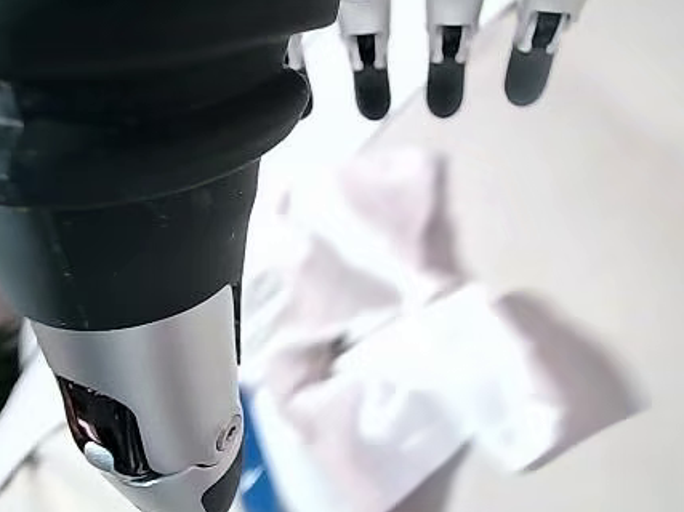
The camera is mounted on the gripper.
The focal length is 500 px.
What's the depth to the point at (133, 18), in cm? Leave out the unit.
4
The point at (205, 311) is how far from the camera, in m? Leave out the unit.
0.07
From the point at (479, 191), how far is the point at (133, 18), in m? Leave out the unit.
0.28
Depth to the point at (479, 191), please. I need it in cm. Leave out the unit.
30
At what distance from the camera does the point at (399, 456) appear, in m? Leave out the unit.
0.24
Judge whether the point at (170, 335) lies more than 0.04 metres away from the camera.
Yes
